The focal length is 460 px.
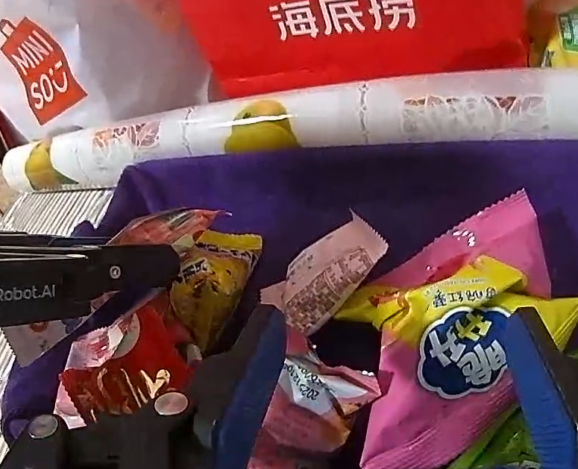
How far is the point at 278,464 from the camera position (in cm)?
14.3

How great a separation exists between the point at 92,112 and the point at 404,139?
0.858 ft

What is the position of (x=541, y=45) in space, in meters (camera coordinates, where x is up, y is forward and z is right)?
(0.122, 0.245, 0.158)

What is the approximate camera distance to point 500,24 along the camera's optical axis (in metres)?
0.225

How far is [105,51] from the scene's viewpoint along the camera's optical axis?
314 mm

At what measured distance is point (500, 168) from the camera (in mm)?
216

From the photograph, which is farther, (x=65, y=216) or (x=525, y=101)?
(x=65, y=216)

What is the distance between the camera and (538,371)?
0.273 ft

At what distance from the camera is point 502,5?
21.5cm

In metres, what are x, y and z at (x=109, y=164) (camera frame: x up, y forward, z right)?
(0.051, 0.343, -0.145)

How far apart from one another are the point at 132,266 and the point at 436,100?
0.556ft

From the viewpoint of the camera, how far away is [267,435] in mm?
146

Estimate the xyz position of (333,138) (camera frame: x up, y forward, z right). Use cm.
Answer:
(5.4, 25.6, 2.5)

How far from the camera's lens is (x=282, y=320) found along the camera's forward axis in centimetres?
11.9

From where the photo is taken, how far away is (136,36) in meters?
0.319

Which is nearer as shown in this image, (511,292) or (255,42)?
(511,292)

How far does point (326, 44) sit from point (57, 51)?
0.221 m

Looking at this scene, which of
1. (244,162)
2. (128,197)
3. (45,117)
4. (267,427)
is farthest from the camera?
(45,117)

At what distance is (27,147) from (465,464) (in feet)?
1.462

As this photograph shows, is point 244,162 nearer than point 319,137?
No

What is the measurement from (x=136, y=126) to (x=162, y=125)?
1.14 inches

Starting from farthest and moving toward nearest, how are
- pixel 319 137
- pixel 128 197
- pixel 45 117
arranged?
1. pixel 45 117
2. pixel 128 197
3. pixel 319 137

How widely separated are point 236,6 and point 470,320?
246 mm
